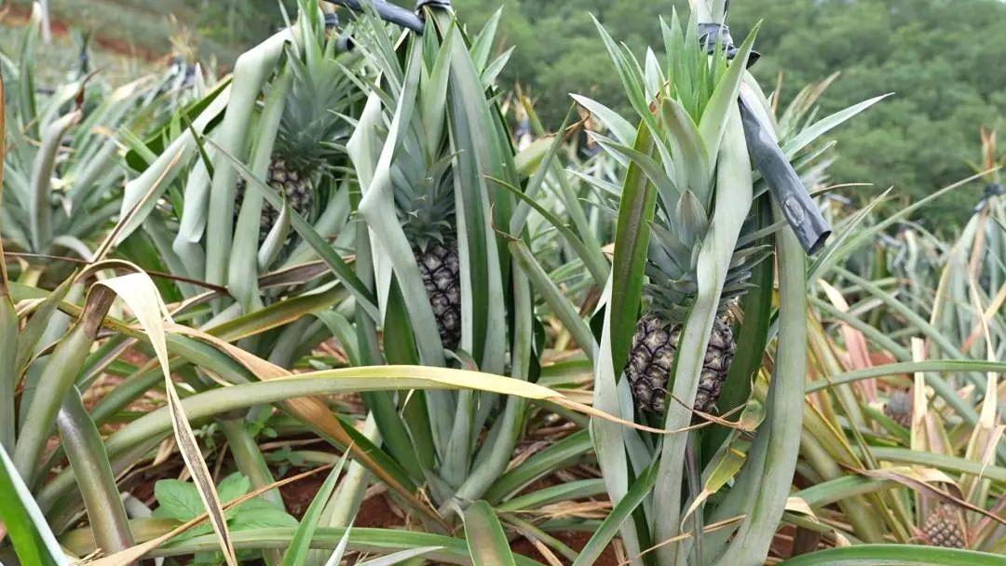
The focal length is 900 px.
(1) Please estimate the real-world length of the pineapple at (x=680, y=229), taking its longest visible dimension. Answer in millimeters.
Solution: 416
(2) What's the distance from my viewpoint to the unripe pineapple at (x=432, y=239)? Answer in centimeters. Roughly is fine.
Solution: 127
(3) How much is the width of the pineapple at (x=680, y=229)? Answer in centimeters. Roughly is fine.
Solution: 12
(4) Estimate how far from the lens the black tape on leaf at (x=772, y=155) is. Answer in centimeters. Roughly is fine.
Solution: 87
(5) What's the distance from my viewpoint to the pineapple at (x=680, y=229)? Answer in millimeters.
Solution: 956
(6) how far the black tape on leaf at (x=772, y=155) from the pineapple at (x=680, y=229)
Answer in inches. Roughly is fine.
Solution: 5
